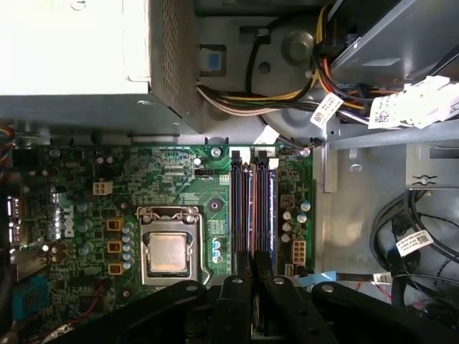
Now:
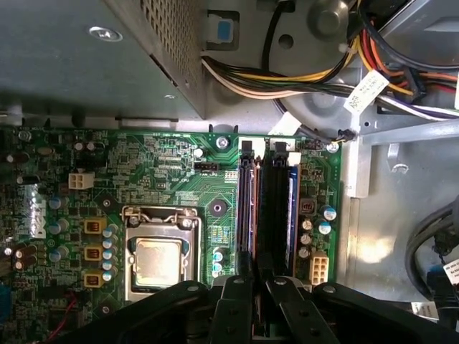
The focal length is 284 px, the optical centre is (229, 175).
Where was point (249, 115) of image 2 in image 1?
[236, 128]
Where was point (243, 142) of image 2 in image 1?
[233, 151]
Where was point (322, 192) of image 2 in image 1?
[299, 189]
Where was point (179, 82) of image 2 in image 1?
[183, 114]
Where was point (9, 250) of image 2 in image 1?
[46, 247]
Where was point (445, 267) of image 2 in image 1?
[397, 244]
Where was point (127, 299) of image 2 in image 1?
[143, 283]
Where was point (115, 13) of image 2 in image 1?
[155, 96]
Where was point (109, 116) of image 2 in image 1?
[122, 134]
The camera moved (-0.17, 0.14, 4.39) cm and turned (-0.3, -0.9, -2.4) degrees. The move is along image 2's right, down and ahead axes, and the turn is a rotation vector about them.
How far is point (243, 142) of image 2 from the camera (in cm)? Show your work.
Same point in image 1: (233, 151)
Lens distortion: small
With the camera's turn undone = (233, 151) rotated by (0.3, 0.9, 2.4) degrees = (238, 150)
Disparity in y = 150 - 142 = 8 px, too small to triangulate
Depth by eye ≈ 17.1 cm
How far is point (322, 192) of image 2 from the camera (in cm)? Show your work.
Same point in image 1: (299, 189)
Lens distortion: small
With the camera's turn undone = (299, 189) rotated by (0.3, 0.9, 2.4) degrees = (303, 191)
Disparity in x = 303 - 322 = -19 px
Pixels from centre = 303 - 229 = 74 px
Depth = (focal length * move right - pixels from centre * move ahead) / disparity = (284 * (-0.17) - 74 * 4.39) / (-19) = (-48.28 - 324.86) / (-19) = -373.14 / (-19) = 19.6 cm
